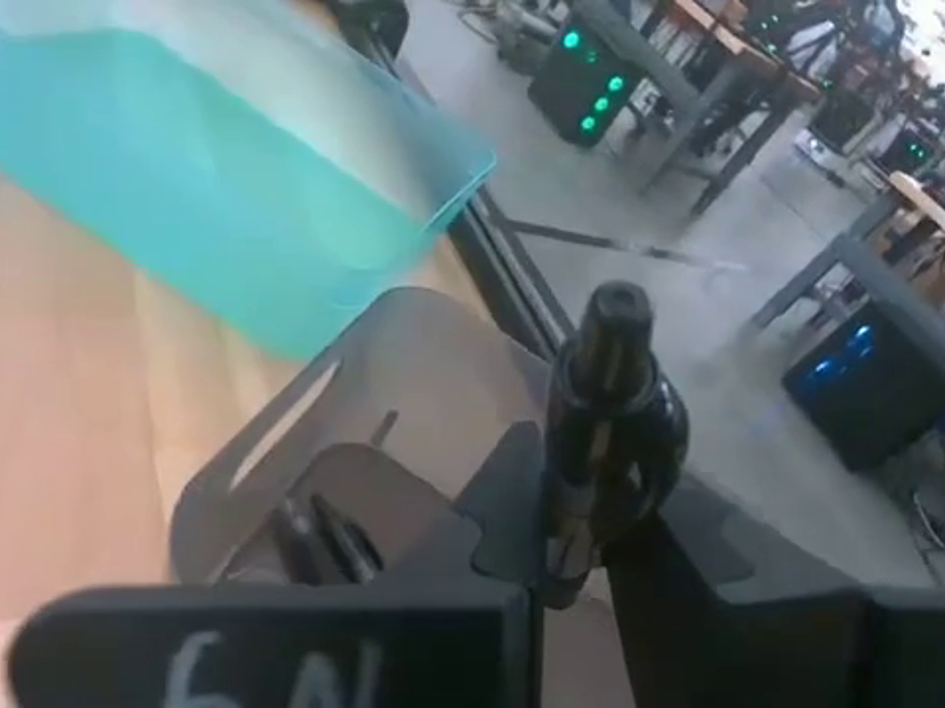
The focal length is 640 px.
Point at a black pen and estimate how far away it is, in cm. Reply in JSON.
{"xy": [593, 421], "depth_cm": 7.2}
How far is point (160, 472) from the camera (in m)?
0.219
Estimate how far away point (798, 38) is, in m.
3.475
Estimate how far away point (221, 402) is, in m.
0.252
